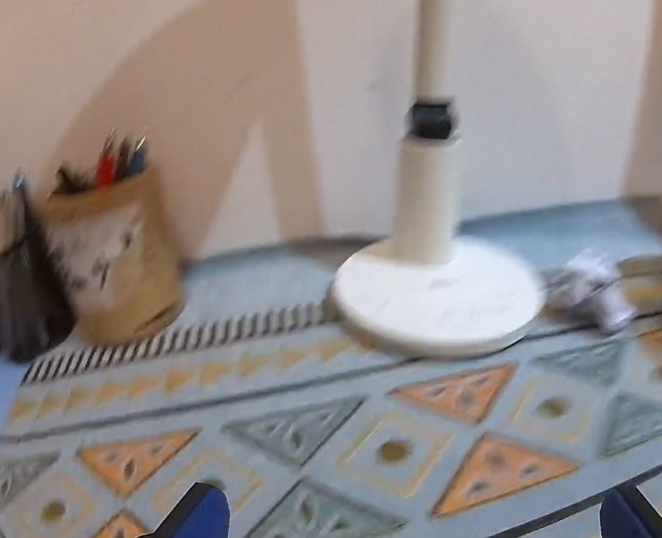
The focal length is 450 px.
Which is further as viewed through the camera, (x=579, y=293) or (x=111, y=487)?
(x=579, y=293)

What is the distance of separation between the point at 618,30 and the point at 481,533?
472mm

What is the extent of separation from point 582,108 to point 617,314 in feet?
0.791

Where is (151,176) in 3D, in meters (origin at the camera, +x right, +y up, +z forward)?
(-0.128, 0.070, 0.297)

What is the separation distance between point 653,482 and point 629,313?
13.6 cm

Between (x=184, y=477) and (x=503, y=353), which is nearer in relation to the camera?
(x=184, y=477)

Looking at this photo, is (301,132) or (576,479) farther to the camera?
(301,132)

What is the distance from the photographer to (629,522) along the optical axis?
0.224 feet

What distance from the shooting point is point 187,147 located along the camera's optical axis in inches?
13.71

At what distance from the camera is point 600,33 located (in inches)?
13.59

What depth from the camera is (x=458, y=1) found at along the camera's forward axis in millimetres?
323

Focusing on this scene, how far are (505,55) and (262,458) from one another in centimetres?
37.5

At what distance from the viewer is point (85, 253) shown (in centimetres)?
27.2

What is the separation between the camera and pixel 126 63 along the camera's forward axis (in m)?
0.305

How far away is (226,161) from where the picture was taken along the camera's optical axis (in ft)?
1.182

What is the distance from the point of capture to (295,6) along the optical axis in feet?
1.020

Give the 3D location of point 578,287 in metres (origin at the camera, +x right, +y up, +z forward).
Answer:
(0.170, -0.008, 0.276)

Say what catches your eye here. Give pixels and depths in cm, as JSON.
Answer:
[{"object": "patterned mat", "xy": [389, 455], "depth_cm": 20.4}]
